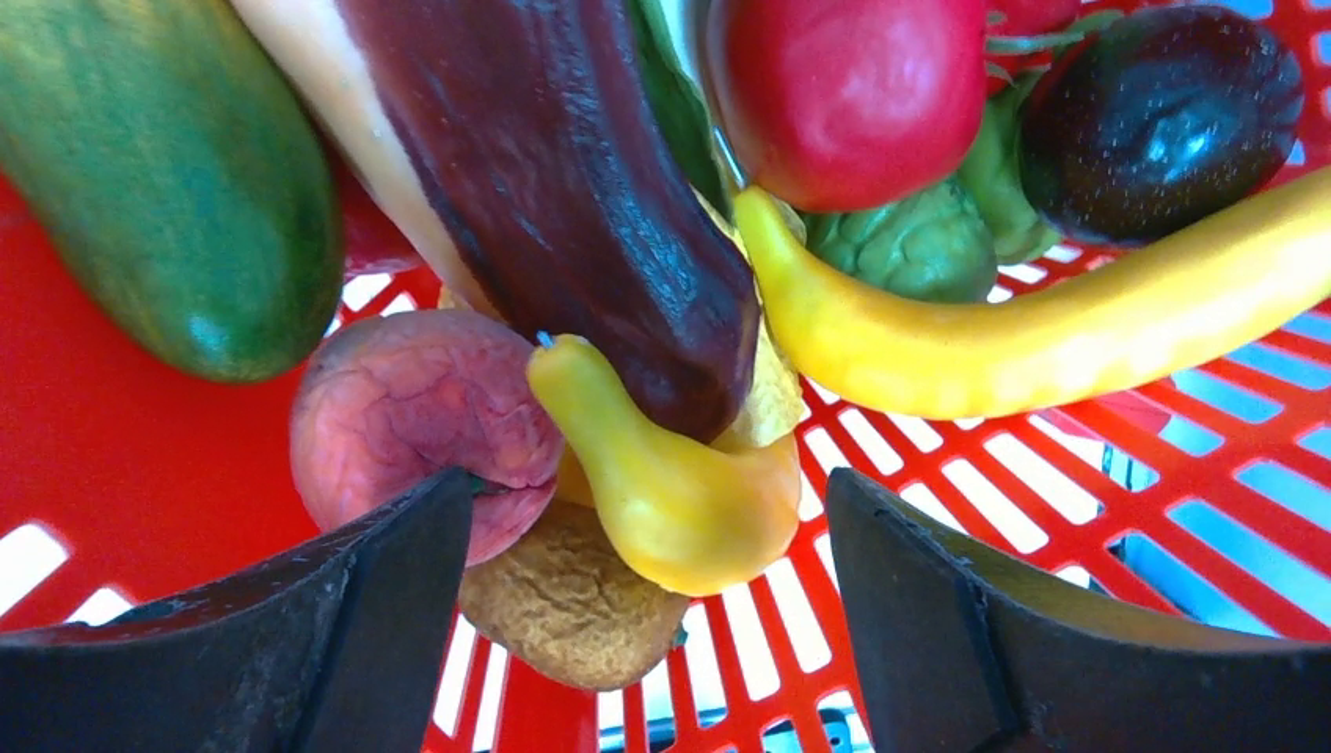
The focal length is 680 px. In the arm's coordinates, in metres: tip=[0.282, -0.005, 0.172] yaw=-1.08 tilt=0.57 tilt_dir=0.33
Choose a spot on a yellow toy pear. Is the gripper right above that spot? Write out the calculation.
Yellow toy pear: at (699, 512)
Where the gripper would land: (647, 474)
Offset right in the picture: about 0.011 m
Offset up in the picture: about -0.006 m
Picture right, in the arm's axes = (cos(yaw), sin(yaw)) = (cos(-1.08), sin(-1.08)) = (0.471, -0.882)
Picture up, in the arm's axes = (-sin(yaw), cos(yaw)) = (0.882, 0.471)
Move = offset right * picture right + offset up * picture up = 0.011 * (0.471, -0.882) + (-0.006) * (0.882, 0.471) = (0.000, -0.013) m
New position = tip + move = (0.282, -0.005) + (0.000, -0.013) = (0.282, -0.018) m
Length of the move = sqrt(0.000^2 + (-0.013)^2) = 0.013 m
Lined up (within 0.02 m)? 0.013 < 0.02, so yes
